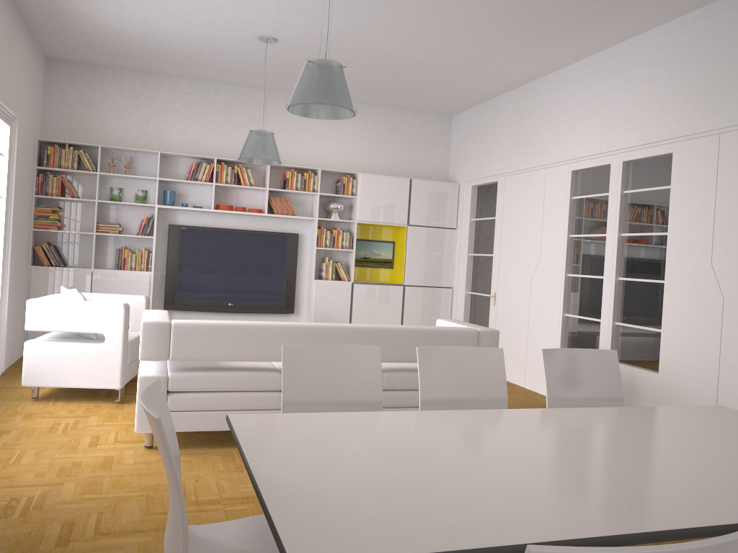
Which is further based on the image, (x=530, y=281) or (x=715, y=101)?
(x=530, y=281)

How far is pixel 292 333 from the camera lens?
4415 millimetres

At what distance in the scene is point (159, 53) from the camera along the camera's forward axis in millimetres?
7194

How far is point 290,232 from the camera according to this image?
8.55 meters

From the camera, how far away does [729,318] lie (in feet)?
15.3

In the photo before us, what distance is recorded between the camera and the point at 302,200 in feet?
28.2

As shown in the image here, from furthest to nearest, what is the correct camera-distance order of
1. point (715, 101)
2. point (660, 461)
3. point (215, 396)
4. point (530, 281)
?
point (530, 281) → point (715, 101) → point (215, 396) → point (660, 461)

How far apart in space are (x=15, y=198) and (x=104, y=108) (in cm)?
195

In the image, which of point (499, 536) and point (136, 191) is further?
point (136, 191)

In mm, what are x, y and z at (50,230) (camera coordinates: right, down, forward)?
(-3684, -374, 7381)

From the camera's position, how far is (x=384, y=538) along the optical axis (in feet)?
4.65

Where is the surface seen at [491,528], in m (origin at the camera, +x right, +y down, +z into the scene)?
(0.29, 0.63, 1.51)

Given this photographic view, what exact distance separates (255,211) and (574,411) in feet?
19.6

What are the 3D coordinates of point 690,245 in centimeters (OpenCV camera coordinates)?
(255, -14, 506)

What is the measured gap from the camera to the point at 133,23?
6.26m

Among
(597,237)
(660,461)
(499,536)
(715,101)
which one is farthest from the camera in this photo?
(597,237)

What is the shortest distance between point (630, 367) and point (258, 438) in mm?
4414

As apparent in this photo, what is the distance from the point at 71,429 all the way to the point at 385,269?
5157 mm

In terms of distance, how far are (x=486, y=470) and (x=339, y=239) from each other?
674 cm

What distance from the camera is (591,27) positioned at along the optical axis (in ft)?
18.5

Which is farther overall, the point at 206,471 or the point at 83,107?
the point at 83,107

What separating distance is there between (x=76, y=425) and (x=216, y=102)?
4896mm

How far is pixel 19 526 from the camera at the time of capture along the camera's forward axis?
2959 mm
